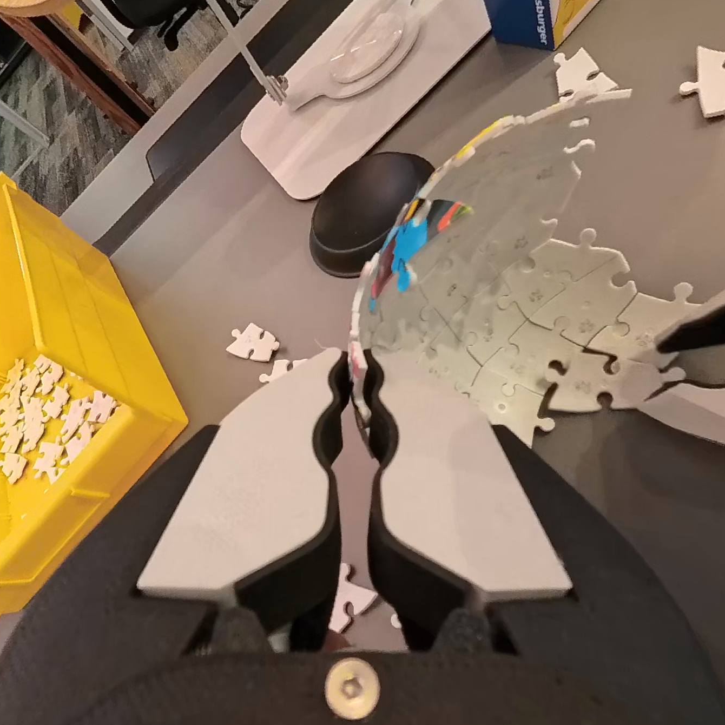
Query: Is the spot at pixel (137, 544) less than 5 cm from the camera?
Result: no
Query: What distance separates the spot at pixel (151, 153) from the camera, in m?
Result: 0.498
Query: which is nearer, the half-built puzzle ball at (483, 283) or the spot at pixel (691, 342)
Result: spot at pixel (691, 342)
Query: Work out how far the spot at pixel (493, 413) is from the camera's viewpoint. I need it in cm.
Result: 18.0
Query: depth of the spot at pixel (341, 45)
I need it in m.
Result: 0.356
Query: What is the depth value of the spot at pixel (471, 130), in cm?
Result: 26.8
